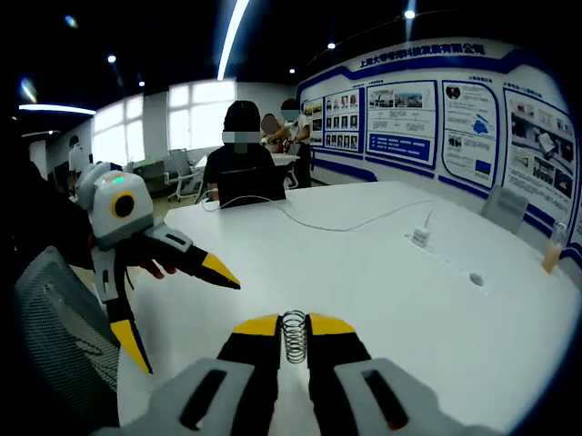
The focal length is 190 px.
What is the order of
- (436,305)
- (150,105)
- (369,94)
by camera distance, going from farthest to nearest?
(150,105)
(369,94)
(436,305)

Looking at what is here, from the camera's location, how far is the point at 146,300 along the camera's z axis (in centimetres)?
22.0

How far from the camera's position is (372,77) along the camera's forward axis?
6.605ft

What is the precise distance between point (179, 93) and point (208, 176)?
411.4cm

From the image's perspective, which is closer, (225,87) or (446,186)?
(446,186)

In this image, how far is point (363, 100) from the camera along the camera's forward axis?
2.351 meters

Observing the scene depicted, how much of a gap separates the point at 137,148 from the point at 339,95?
4513mm

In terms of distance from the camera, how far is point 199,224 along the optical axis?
474mm

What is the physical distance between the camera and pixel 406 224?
1.558 feet

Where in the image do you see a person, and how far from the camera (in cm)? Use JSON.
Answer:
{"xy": [242, 164], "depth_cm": 89.1}

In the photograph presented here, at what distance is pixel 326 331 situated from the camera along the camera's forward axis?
79 millimetres

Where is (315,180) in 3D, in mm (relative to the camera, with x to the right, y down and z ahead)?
(475, -1009, 4286)

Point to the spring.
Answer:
[293,337]

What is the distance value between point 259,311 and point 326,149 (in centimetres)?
382.0

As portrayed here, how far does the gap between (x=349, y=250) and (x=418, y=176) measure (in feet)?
7.202

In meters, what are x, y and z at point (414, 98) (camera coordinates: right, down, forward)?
(1.439, -1.512, 1.584)

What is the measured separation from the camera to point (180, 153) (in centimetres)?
202.2

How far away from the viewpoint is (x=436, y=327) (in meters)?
0.179

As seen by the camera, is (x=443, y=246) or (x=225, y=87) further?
(x=225, y=87)
